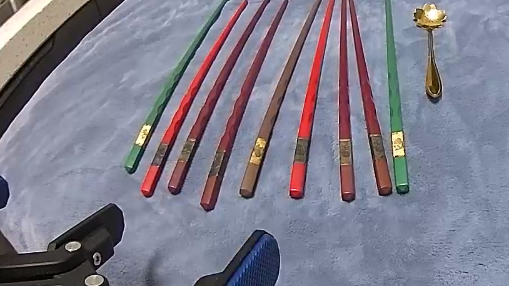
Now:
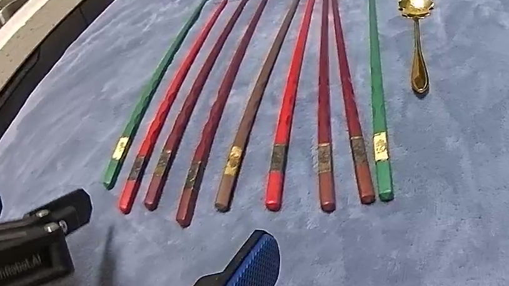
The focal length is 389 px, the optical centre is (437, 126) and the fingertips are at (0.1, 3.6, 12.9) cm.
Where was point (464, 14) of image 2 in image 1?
[474, 26]
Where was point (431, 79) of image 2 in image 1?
[444, 86]
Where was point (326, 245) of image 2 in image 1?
[346, 231]
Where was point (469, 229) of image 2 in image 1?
[477, 221]
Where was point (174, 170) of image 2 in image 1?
[197, 158]
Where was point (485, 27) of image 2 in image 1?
[494, 40]
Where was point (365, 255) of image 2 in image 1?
[382, 241]
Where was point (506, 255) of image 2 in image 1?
out of view
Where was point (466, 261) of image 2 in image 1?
[475, 249]
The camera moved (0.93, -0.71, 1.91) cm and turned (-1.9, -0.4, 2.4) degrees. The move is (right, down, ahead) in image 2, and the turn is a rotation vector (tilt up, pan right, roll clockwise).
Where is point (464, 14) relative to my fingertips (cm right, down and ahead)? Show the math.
Same point in image 1: (474, 26)
Lens distortion: small
Without the rotation = (474, 26) rotated by (1.9, 0.4, -2.4) degrees = (473, 11)
Parallax in x = 473 - 464 = 9 px, too small to triangulate
Estimated depth ≈ 31.0 cm
Right of the camera ≈ 2.2 cm
Down from the camera ≈ -9.3 cm
From the fingertips = (right, down, depth) - fingertips = (2.2, -9.3, 31.0) - (0.1, 3.6, 12.9) = (2.1, -12.9, 18.1) cm
Between the fingers? no
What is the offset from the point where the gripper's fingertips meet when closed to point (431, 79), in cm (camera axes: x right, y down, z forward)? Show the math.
Same point in image 1: (444, 86)
Lens distortion: small
Without the rotation = (444, 86) rotated by (1.9, 0.4, -2.4) degrees = (445, 73)
Parallax in x = 445 - 431 = 14 px
Pixels from centre = 445 - 437 = 8 px
Depth = (focal length × move right - pixels from centre × move ahead) / parallax = (389 × 0.93 - 8 × 1.91) / 14 = (361.77 - 15.28) / 14 = 346.49 / 14 = 24.7 cm
Right of the camera = (x - centre x) × depth / focal length = (431 - 437) × 24.7 / 389 = -0.4 cm
Down from the camera = (y - centre y) × depth / focal length = (79 - 126) × 24.7 / 389 = -3.0 cm
From the fingertips = (right, down, depth) - fingertips = (-0.4, -3.0, 24.7) - (0.1, 3.6, 12.9) = (-0.5, -6.6, 11.8) cm
Between the fingers? no
